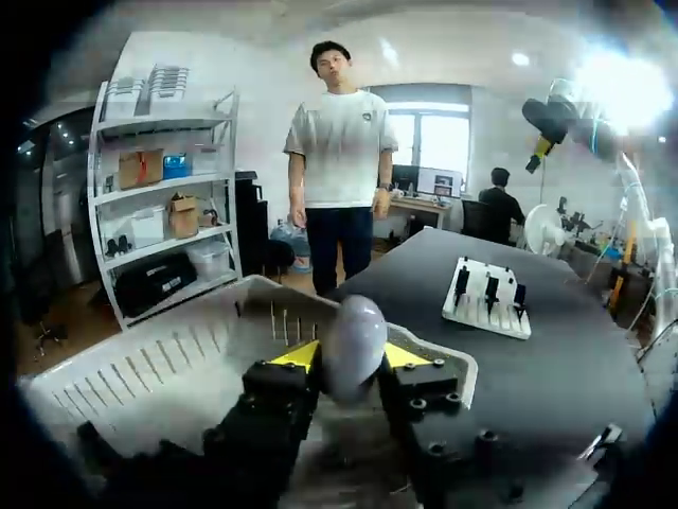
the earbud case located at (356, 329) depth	9 centimetres
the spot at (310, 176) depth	97 centimetres
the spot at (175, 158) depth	106 centimetres
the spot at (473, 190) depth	258 centimetres
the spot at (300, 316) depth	21 centimetres
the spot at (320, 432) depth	14 centimetres
